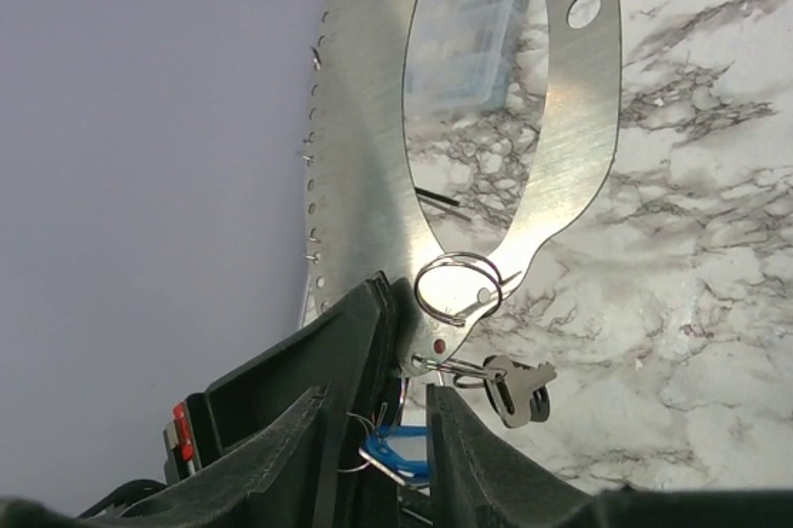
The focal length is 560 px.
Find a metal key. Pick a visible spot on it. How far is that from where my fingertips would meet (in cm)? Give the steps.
Where the fingertips would meet: at (381, 401), depth: about 14.9 cm
Metal key: at (517, 392), depth: about 16.1 cm
Ahead = object depth - fingertip depth = 16.1 - 14.9 = 1.2 cm
Right of the fingertips: about 3.9 cm
Down from the fingertips: about -0.1 cm
Straight-line distance = sqrt(ahead^2 + right^2 + down^2) = sqrt(1.2^2 + 3.9^2 + (-0.1)^2) = 4.1 cm
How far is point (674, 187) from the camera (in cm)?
45.1
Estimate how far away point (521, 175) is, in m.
0.56
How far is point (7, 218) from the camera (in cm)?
59.6
